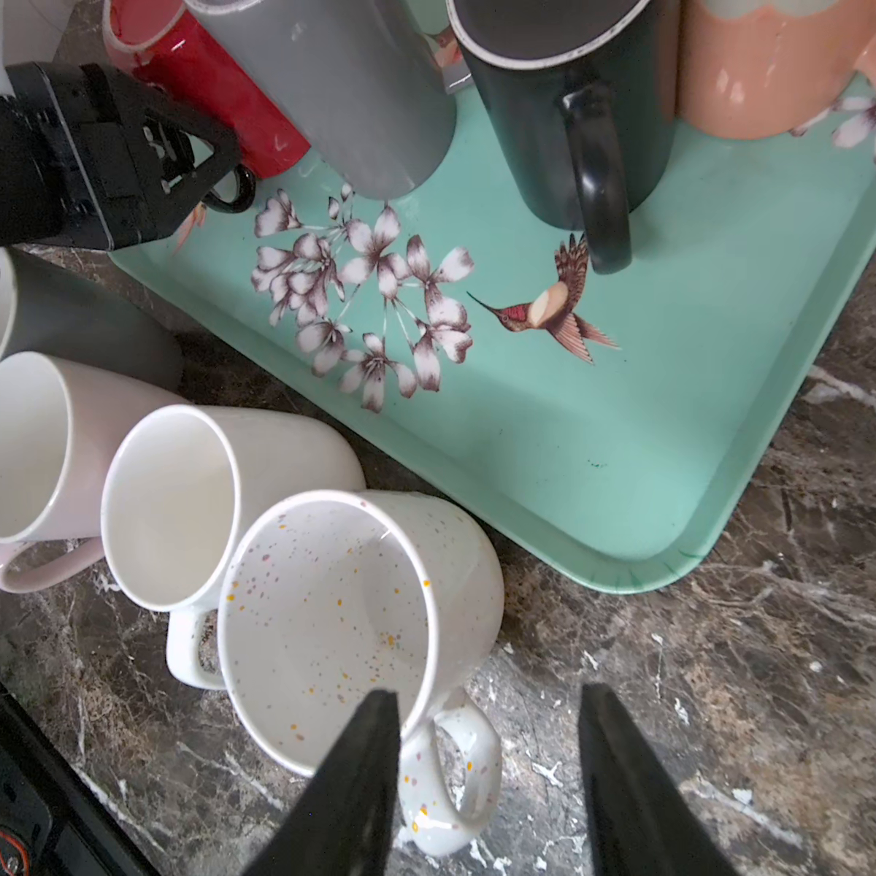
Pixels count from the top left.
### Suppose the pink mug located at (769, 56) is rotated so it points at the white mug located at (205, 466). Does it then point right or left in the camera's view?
left

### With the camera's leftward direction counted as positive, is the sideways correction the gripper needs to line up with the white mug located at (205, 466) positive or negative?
positive

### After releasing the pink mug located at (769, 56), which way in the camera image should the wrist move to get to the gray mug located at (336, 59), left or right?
left

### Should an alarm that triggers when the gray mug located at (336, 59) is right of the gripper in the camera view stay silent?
yes

